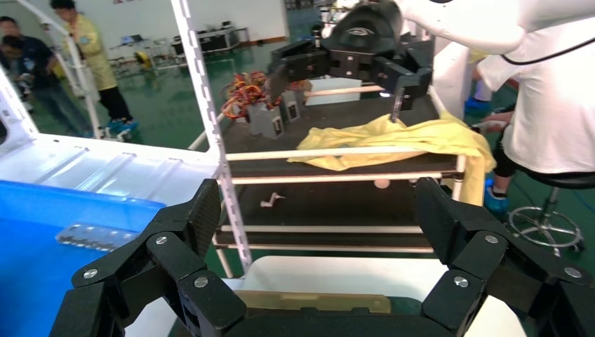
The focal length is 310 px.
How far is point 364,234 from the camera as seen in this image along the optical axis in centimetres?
147.1

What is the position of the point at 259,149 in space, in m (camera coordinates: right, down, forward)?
(-0.172, -0.099, 1.356)

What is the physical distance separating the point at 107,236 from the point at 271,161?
0.857 m

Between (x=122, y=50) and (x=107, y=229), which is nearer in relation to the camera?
(x=107, y=229)

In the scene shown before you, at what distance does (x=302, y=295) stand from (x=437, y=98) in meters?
1.309

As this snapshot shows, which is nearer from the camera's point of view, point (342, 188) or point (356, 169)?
point (356, 169)

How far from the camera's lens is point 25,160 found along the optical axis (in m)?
0.686

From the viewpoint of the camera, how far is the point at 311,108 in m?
1.682

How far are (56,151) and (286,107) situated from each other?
1.044 metres

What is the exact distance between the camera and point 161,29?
5600 mm

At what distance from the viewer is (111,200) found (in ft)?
1.509

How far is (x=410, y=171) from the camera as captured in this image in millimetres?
1155

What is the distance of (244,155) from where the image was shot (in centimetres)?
128.6

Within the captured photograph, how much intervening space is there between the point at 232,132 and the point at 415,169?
2.869 ft

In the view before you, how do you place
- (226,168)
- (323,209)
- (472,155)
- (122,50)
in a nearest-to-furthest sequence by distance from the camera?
1. (226,168)
2. (472,155)
3. (323,209)
4. (122,50)

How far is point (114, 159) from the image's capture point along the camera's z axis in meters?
0.703

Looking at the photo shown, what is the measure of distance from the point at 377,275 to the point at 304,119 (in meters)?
0.990

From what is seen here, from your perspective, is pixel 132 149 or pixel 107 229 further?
pixel 132 149

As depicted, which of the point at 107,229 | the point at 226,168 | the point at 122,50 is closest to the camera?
the point at 107,229

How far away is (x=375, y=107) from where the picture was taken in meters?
1.678

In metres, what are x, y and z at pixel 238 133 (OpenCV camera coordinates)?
(-0.293, -0.188, 1.496)

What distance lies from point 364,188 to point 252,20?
5.219 metres

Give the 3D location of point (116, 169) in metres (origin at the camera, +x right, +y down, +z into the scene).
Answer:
(-0.402, -0.006, 0.671)
